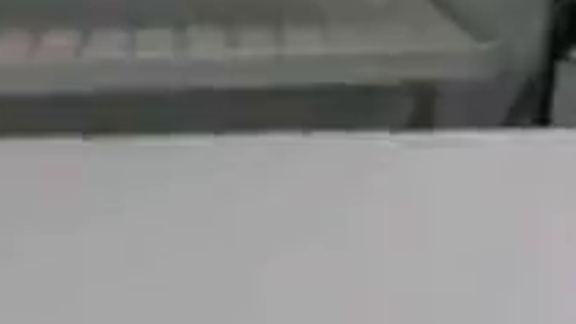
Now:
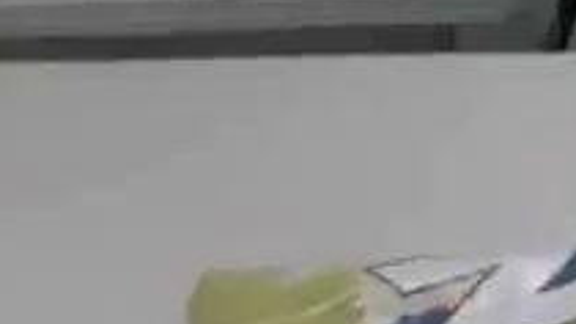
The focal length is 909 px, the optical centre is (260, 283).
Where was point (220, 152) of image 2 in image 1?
[243, 235]
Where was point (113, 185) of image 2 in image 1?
[144, 271]
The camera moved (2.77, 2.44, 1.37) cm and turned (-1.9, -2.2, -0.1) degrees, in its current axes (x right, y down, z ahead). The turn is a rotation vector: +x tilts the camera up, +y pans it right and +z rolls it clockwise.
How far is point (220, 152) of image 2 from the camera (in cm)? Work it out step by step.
Same point in image 1: (243, 235)
Lens distortion: small
Corrected for the turn = (243, 235) rotated by (1.9, 2.2, 0.1) degrees = (278, 205)
Parallax in x = 278 − 220 = 58 px
Pixels from centre = 278 − 260 = 18 px
Depth = (focal length × move right − pixels from centre × move ahead) ÷ parallax = (909 × 2.77 − 18 × 1.37) ÷ 58 = (2517.93 − 24.66) ÷ 58 = 2493.27 ÷ 58 = 43.0 cm
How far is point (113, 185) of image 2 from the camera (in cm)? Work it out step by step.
Same point in image 1: (144, 271)
Lens distortion: small
Corrected for the turn = (144, 271) rotated by (1.9, 2.2, 0.1) degrees = (179, 241)
Parallax in x = 179 − 113 = 66 px
Pixels from centre = 179 − 260 = -81 px
Depth = (focal length × move right − pixels from centre × move ahead) ÷ parallax = (909 × 2.77 − (-81) × 1.37) ÷ 66 = (2517.93 − (-110.97)) ÷ 66 = 2628.9 ÷ 66 = 39.8 cm
